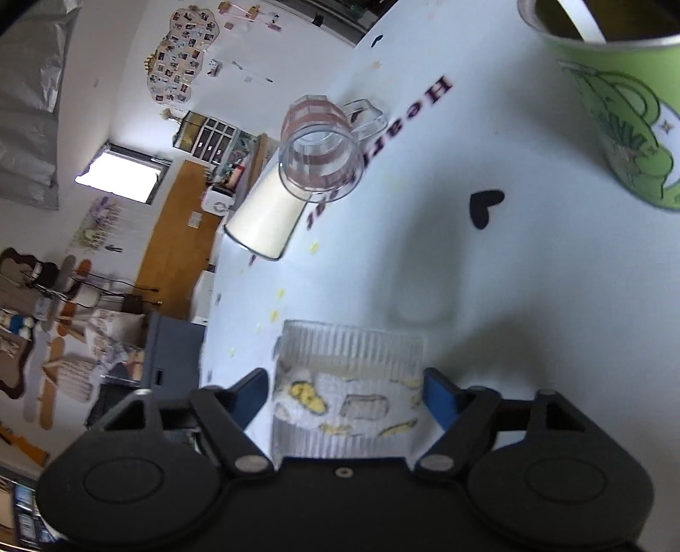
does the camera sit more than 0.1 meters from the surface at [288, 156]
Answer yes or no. Yes.
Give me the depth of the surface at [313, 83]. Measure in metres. 2.061 meters.
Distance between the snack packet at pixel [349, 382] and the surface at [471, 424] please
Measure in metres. 0.050 meters.
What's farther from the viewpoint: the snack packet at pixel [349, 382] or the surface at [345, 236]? The surface at [345, 236].
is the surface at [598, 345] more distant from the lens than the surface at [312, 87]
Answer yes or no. No.
